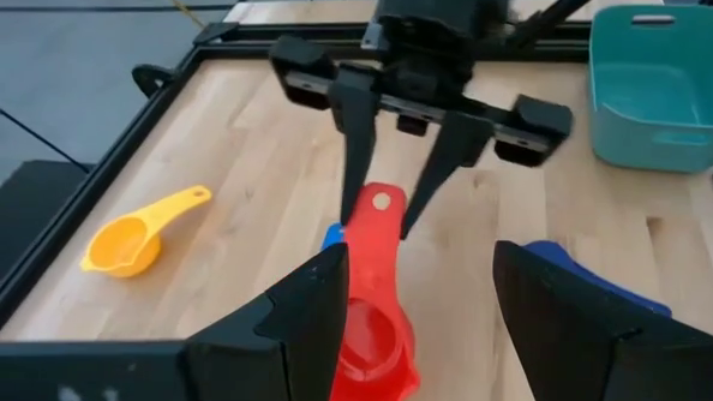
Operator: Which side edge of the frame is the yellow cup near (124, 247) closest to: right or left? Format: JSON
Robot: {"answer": "left"}
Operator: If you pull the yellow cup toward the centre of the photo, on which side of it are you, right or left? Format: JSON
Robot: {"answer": "right"}
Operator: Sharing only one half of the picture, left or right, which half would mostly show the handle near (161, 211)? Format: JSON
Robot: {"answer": "left"}
